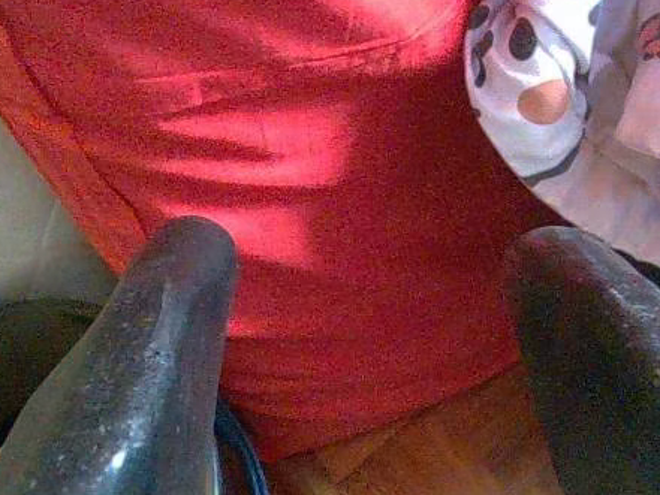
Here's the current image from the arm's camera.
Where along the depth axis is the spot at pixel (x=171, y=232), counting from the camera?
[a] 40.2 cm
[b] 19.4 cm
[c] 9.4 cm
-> c
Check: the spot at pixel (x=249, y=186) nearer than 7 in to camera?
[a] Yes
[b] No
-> b
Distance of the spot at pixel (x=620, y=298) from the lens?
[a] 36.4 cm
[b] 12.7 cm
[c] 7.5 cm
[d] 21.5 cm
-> c
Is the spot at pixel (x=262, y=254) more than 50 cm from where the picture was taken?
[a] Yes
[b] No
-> b
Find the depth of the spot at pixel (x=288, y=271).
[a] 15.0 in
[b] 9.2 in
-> a
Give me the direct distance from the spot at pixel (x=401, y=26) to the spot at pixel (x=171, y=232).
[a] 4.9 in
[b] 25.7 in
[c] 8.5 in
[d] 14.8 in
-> c
